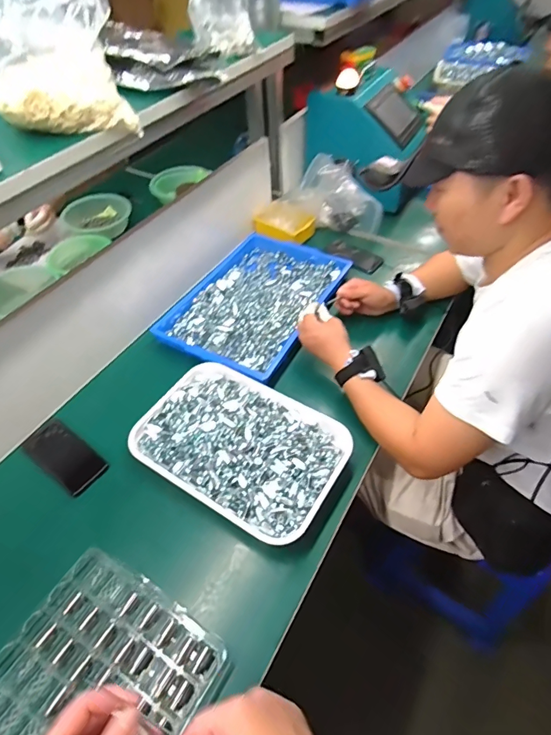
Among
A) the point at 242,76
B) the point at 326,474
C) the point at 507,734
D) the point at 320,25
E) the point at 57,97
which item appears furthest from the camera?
the point at 507,734

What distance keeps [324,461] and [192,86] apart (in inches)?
24.84

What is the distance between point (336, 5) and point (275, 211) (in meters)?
0.446

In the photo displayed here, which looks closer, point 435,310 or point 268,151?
point 435,310

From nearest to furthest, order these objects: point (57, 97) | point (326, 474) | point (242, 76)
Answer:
point (57, 97), point (326, 474), point (242, 76)

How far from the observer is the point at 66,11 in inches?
19.25

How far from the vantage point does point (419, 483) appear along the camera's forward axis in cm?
81.5

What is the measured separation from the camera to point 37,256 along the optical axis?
1126 mm

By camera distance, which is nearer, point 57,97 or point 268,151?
point 57,97

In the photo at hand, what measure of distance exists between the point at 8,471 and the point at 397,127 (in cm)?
115.9

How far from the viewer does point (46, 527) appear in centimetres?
76.6

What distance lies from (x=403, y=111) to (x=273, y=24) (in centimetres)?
39.2

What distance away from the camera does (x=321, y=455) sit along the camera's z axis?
0.719 meters

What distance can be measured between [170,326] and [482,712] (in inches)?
42.78

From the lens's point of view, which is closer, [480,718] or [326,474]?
[326,474]

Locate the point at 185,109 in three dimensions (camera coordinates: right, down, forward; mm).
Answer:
(-145, -416, 692)

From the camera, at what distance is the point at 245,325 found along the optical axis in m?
0.923

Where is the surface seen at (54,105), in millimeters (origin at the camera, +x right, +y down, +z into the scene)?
(-284, -335, 550)

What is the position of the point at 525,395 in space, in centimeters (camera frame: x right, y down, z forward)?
(32.5, 3.6, 55.6)

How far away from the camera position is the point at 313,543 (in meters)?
0.647

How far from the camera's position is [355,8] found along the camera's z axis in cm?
93.2

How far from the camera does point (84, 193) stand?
1230 millimetres

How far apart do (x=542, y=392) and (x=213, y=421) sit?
0.500 metres
